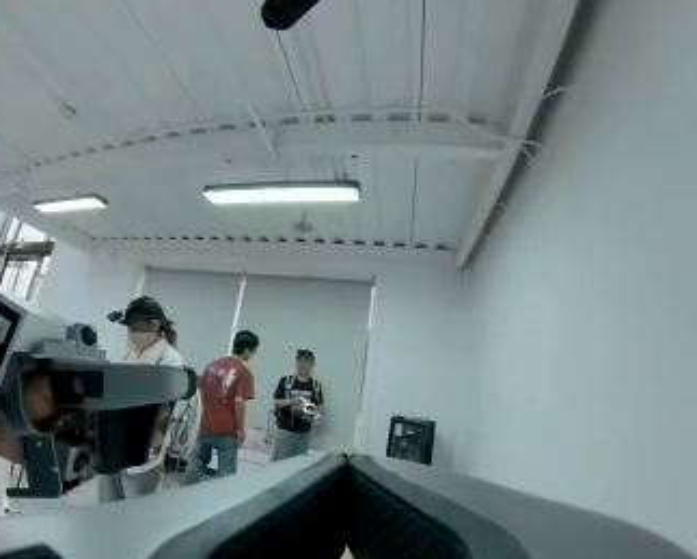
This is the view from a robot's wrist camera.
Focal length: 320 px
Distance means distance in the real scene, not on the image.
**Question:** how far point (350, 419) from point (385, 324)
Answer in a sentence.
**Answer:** The distance of point (350, 419) from point (385, 324) is about 1.09 m.

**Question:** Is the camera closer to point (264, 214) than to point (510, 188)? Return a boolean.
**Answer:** false

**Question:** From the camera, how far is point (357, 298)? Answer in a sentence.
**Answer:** The estimated depth of point (357, 298) from the camera is 3.69 m.

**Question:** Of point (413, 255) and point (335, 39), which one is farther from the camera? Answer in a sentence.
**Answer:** Of point (335, 39) and point (413, 255), the one farther from the camera is point (413, 255).

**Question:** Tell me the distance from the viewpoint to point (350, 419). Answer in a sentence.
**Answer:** As far as I can tell, point (350, 419) is 3.25 m from the camera.

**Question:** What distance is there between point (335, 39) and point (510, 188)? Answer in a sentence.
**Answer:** Between point (335, 39) and point (510, 188), the distance is 1.59 m.

